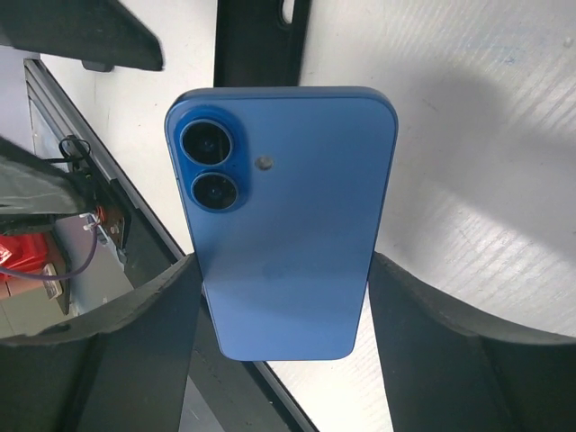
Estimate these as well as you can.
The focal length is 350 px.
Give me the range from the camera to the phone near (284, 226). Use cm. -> 13
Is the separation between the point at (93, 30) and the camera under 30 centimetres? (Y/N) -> Y.
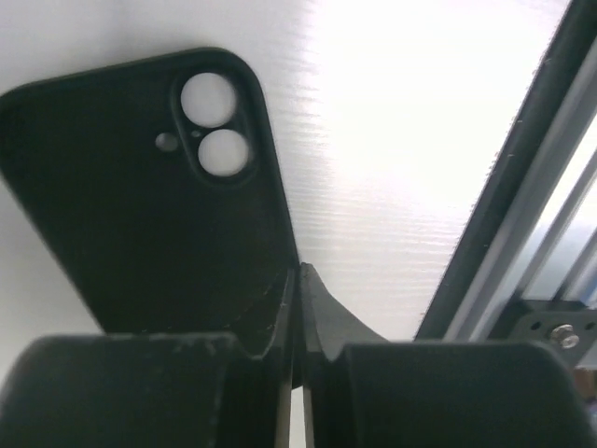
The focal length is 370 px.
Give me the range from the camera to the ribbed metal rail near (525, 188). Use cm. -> 16
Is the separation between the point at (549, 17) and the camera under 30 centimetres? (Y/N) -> Y.
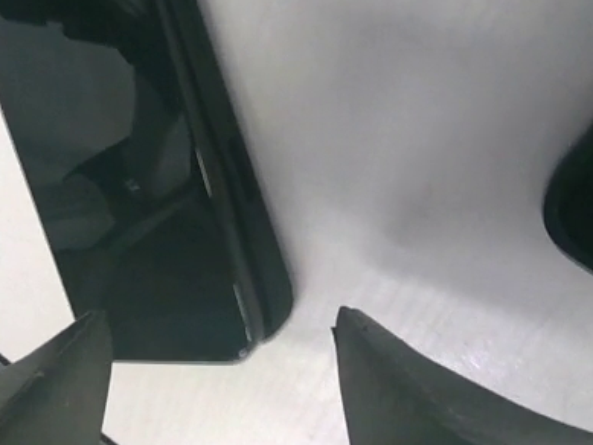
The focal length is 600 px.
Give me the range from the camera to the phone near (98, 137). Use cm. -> 17
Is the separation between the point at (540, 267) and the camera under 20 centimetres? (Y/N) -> Y.
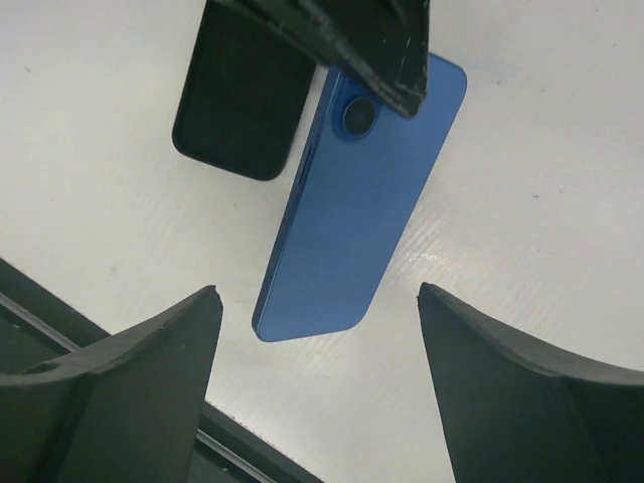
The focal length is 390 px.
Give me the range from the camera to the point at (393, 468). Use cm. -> 29
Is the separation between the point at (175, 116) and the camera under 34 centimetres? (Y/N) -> Y.
